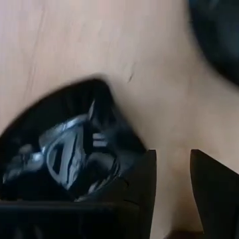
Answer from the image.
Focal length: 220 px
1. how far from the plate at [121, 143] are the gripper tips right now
Around 0.026 m, I'd say.
